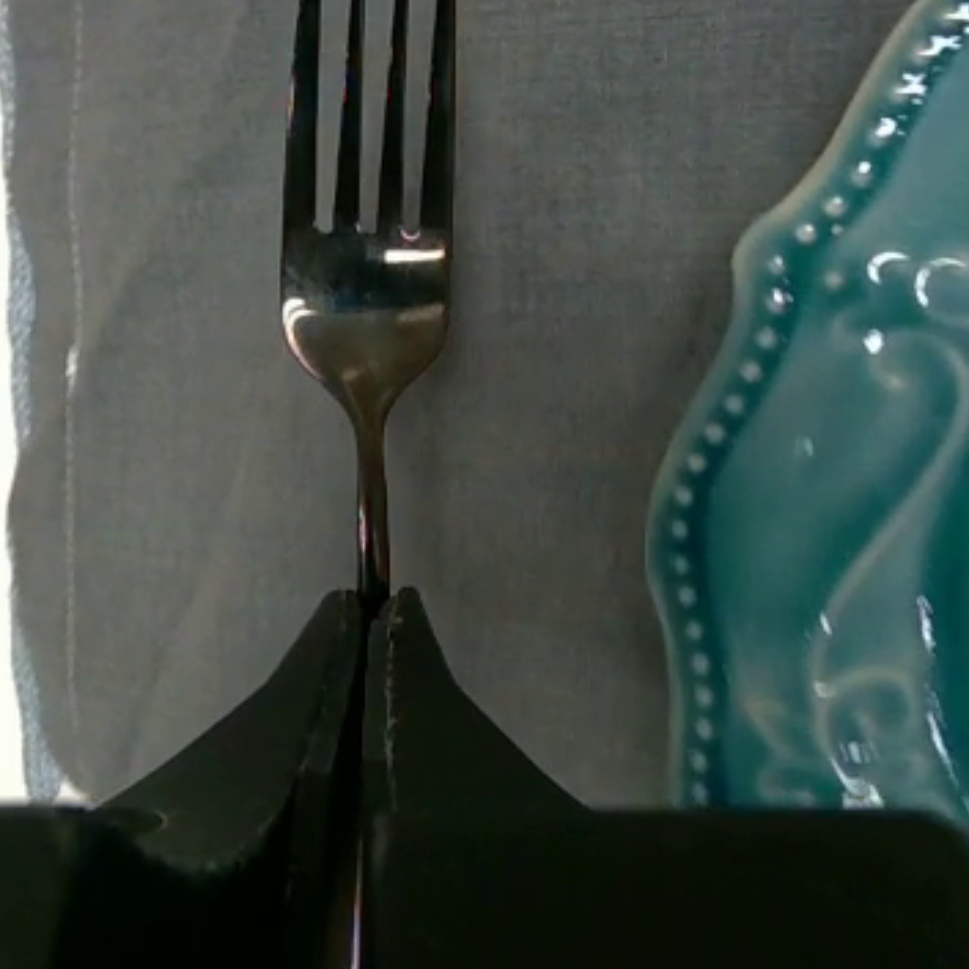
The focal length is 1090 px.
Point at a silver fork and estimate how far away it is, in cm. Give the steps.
Position in the image: (363, 295)
Opposite edges: (281, 262), (448, 268)
Apparent size = √((448 − 281)² + (268 − 262)²) = 167 px
Real size ≈ 2.4 cm
Depth = focal length × real size ÷ apparent size = 1090 × 2.4 ÷ 167 = 15.7 cm
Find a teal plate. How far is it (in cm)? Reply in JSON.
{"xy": [967, 533], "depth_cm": 13.7}
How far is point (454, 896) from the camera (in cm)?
3.2
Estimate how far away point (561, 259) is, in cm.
16.2
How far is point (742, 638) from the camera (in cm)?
14.4
